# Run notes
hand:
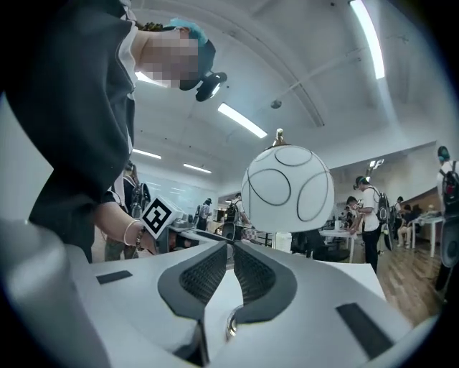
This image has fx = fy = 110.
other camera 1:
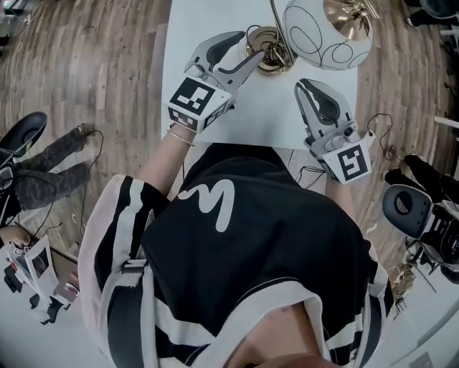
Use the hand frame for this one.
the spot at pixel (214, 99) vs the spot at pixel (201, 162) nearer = the spot at pixel (214, 99)
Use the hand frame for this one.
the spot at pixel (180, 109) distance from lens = 256 cm
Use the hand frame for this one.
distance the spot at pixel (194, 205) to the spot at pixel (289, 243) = 526 cm
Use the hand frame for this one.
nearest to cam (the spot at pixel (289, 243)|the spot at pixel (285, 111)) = the spot at pixel (289, 243)
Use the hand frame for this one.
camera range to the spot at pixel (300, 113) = 217 cm
